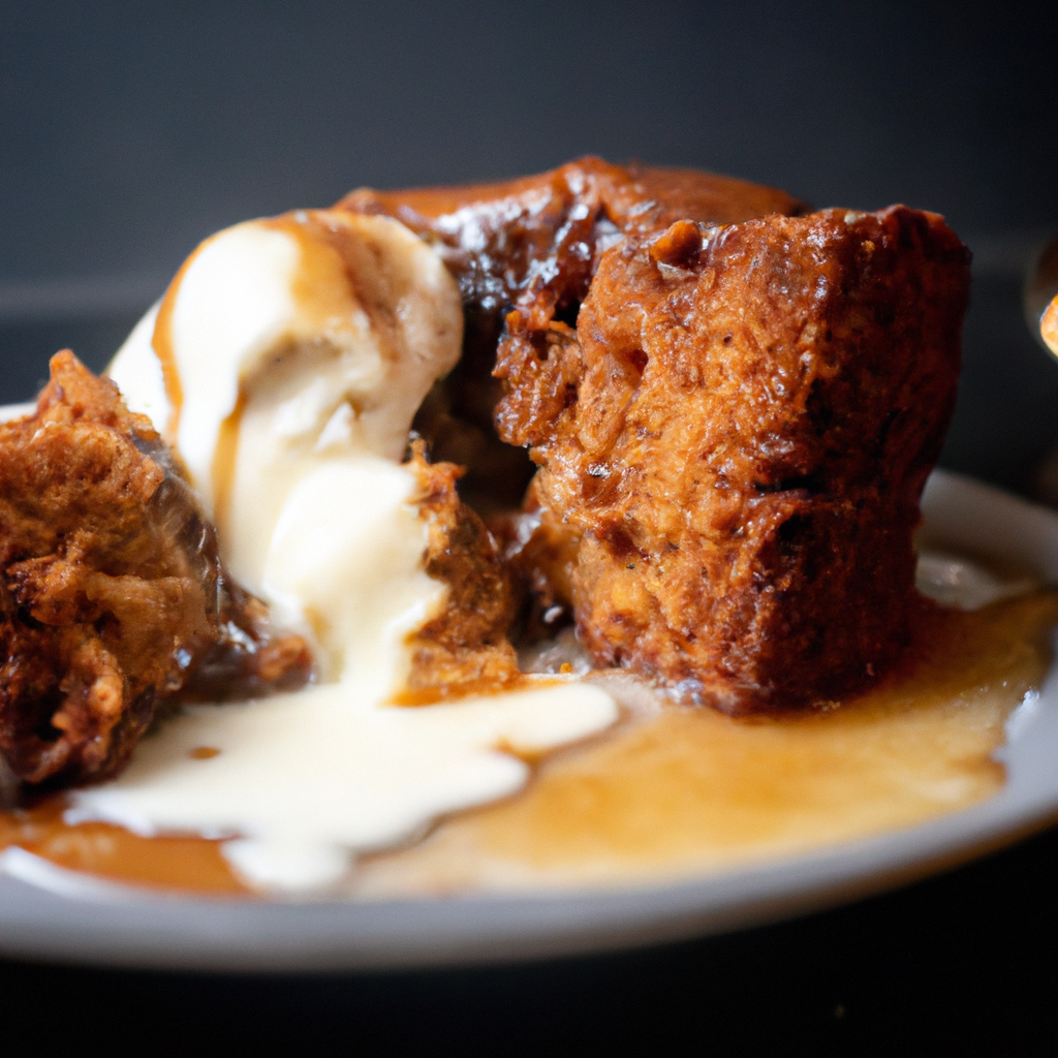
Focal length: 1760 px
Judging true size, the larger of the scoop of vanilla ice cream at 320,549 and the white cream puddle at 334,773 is the scoop of vanilla ice cream.
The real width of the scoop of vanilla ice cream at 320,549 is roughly 1.9 inches.
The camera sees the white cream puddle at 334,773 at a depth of 7.6 inches.
